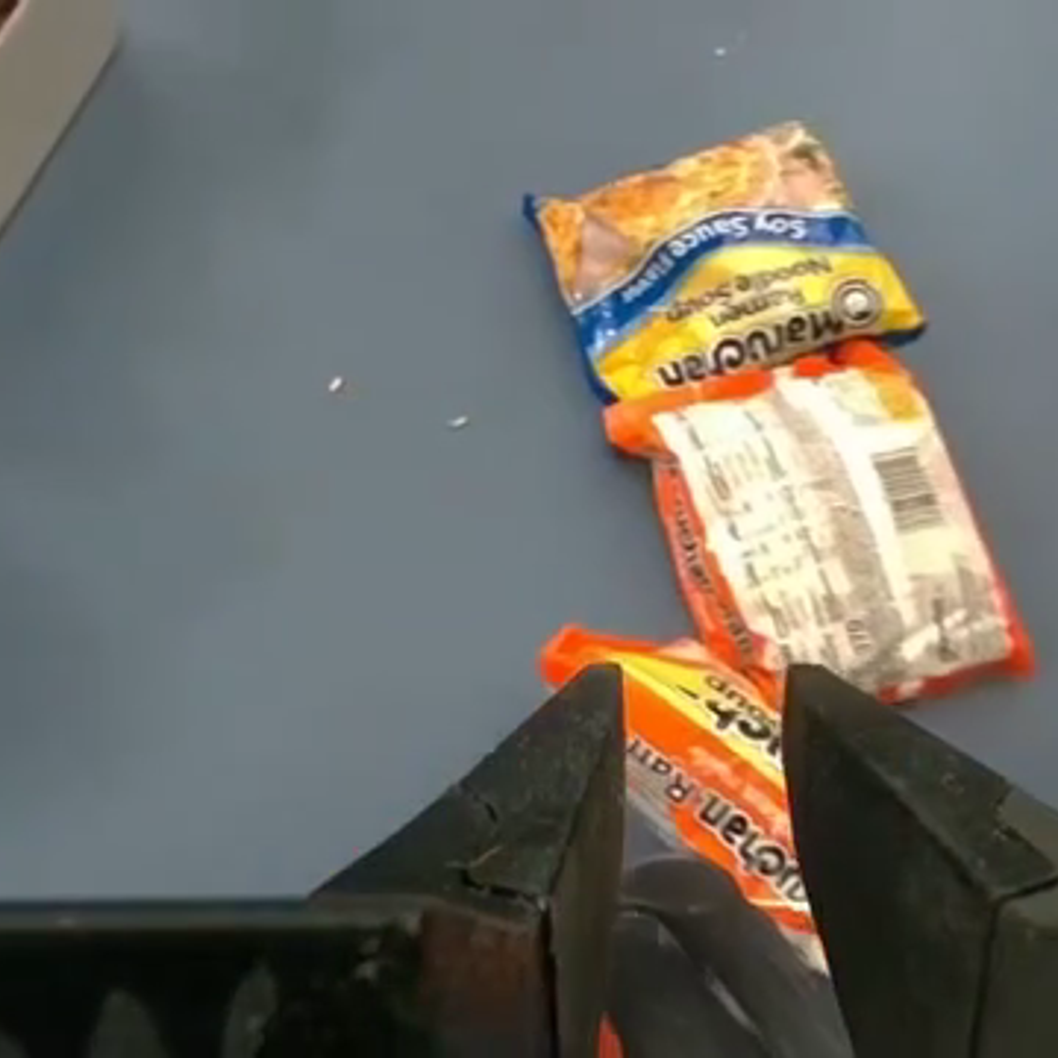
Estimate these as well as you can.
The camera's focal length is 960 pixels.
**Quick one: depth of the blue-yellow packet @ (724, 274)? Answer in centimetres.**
I'd say 36.5 cm.

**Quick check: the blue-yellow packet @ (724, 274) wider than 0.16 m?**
No.

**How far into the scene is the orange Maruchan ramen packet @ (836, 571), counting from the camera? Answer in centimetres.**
It's roughly 32.1 cm from the lens.

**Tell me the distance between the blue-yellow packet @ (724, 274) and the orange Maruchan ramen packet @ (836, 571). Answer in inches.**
Somewhere around 4.9 in.

